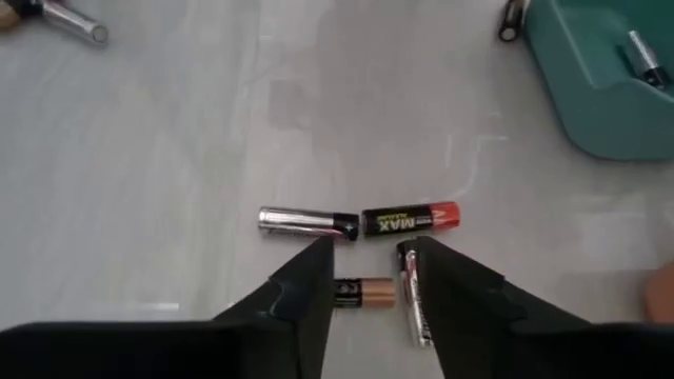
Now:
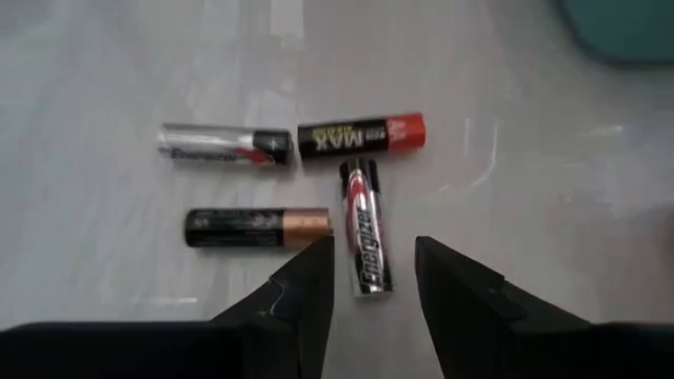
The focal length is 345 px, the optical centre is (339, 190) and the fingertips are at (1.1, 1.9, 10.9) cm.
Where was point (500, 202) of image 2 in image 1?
[513, 274]
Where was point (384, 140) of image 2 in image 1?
[430, 224]
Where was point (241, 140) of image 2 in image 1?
[324, 222]
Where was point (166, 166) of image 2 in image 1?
[262, 238]
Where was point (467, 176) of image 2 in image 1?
[489, 252]
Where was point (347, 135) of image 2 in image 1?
[402, 220]
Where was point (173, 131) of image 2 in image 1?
[271, 212]
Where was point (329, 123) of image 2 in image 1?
[387, 210]
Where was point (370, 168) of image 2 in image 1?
[421, 248]
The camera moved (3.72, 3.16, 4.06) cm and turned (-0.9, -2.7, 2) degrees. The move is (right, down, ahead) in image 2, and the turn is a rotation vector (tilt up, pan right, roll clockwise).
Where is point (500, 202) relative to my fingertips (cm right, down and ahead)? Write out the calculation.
Same point in image 1: (513, 274)
Lens distortion: small
Corrected for the turn = (513, 274) rotated by (0.9, 2.7, -2) degrees = (536, 264)
Parallax in y = 264 - 202 = 62 px
Pixels from centre = 264 - 190 = 74 px
Depth = (focal length * move down - pixels from centre * move ahead) / parallax = (345 * 3.16 - 74 * 4.06) / 62 = (1090.2 - 300.44) / 62 = 789.76 / 62 = 12.7 cm
Right of the camera = (x - centre x) * depth / focal length = (500 - 339) * 12.7 / 345 = 5.9 cm
Down from the camera = (y - centre y) * depth / focal length = (202 - 190) * 12.7 / 345 = 0.4 cm
From the fingertips = (right, down, depth) - fingertips = (5.9, 0.4, 12.7) - (1.1, 1.9, 10.9) = (4.8, -1.5, 1.8) cm
Would the fingertips close on that exact spot? no
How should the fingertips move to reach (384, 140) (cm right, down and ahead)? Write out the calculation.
Same point in image 1: (430, 224)
Lens distortion: small
Corrected for the turn = (430, 224) rotated by (0.9, 2.7, -2) degrees = (449, 215)
Parallax in y = 215 - 140 = 75 px
Pixels from centre = 215 - 190 = 25 px
Depth = (focal length * move down - pixels from centre * move ahead) / parallax = (345 * 3.16 - 25 * 4.06) / 75 = (1090.2 - 101.5) / 75 = 988.7 / 75 = 13.2 cm
Right of the camera = (x - centre x) * depth / focal length = (384 - 339) * 13.2 / 345 = 1.7 cm
Down from the camera = (y - centre y) * depth / focal length = (140 - 190) * 13.2 / 345 = -1.9 cm
From the fingertips = (right, down, depth) - fingertips = (1.7, -1.9, 13.2) - (1.1, 1.9, 10.9) = (0.6, -3.8, 2.3) cm
Would the fingertips close on that exact spot? no
